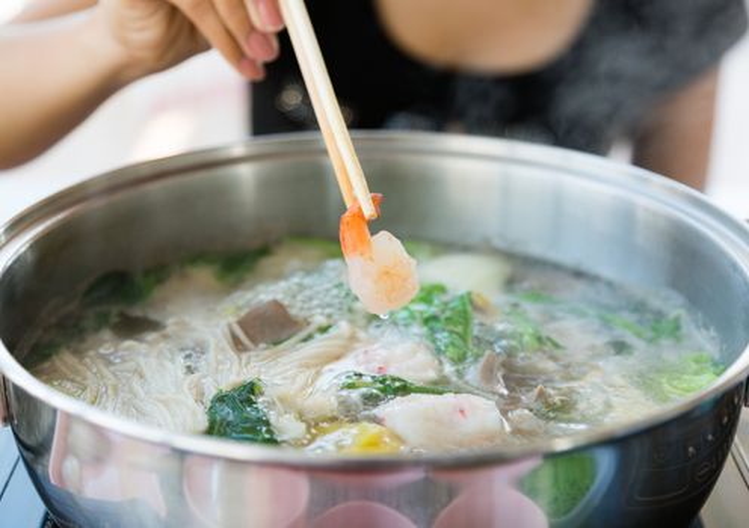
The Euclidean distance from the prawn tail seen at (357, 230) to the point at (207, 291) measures 147 mm.
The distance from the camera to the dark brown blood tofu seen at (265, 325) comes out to 568 mm.
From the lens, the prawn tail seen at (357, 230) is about 507 mm away.
